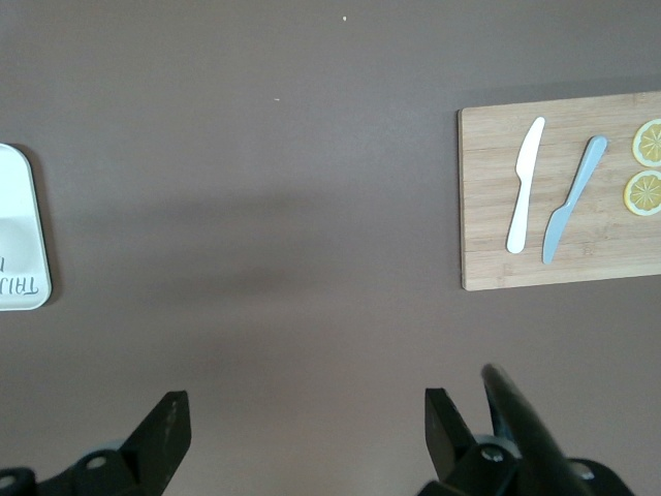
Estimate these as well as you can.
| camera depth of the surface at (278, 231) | 53.4 cm |
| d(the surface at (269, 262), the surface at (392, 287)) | 17.3 cm |
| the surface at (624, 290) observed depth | 55.5 cm |
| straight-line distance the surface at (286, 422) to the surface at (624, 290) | 51.7 cm |
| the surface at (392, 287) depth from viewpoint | 55.1 cm |
